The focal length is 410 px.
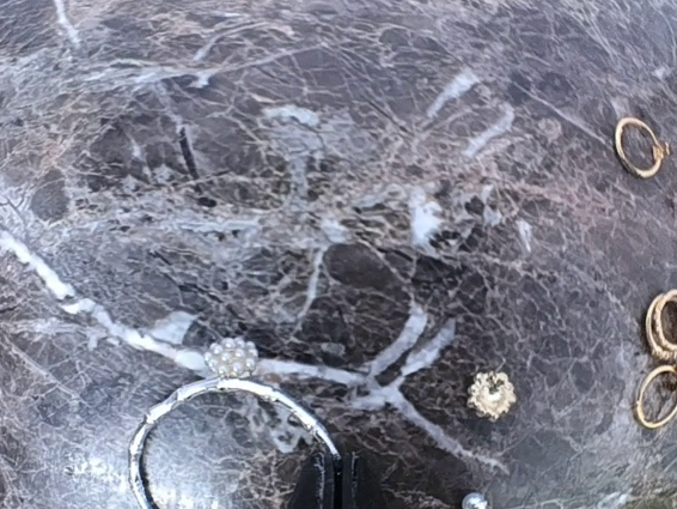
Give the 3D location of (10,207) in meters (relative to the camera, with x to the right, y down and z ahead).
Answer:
(-0.109, -0.016, 0.106)

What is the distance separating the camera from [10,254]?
10.4 cm

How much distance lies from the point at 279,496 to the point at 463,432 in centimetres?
5.5

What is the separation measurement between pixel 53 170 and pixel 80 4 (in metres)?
0.069

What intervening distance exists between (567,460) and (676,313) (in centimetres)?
6.5

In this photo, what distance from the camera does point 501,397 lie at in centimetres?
9.9

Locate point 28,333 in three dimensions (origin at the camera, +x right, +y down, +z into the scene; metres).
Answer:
(-0.098, 0.024, 0.102)

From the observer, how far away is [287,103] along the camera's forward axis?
0.112 meters

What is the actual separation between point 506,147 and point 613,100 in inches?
2.10

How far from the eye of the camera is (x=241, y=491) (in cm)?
10.0

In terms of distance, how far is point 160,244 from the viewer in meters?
0.107

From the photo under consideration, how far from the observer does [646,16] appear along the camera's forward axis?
123 mm

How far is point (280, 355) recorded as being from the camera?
10.5 centimetres

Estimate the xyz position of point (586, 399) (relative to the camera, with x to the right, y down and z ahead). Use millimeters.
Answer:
(77, 45, 106)

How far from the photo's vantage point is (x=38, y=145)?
10.8 centimetres

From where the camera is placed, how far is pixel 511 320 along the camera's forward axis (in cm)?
10.8

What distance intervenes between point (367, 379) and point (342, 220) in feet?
0.139

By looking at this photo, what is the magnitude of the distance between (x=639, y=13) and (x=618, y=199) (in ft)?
0.307
